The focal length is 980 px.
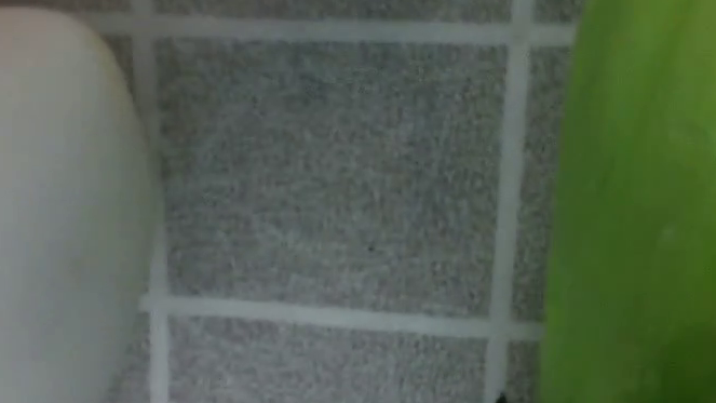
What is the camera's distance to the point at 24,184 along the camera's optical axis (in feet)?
0.334

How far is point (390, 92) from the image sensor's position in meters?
0.132

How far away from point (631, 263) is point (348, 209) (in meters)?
0.050

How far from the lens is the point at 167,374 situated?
146 mm

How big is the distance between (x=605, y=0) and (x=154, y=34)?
63 mm

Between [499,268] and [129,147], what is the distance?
5.3 cm

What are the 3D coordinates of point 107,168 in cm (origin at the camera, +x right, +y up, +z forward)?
(-2.8, 0.4, 11.1)

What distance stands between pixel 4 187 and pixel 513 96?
0.065 m

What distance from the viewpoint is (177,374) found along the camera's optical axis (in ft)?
0.478

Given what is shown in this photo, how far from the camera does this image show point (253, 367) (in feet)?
0.471

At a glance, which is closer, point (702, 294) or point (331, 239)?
point (702, 294)

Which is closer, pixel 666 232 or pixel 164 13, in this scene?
pixel 666 232

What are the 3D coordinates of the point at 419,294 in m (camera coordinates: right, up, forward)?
(0.009, -0.013, 0.137)

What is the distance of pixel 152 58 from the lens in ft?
0.447

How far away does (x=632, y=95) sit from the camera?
0.313ft

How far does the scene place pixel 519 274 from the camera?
134mm

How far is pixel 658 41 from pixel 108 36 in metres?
0.076

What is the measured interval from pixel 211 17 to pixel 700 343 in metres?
0.077

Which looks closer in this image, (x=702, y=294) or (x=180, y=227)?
(x=702, y=294)

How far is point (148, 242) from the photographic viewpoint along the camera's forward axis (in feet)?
0.398

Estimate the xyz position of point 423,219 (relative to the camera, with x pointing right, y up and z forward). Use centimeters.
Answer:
(0.9, -0.3, 13.5)
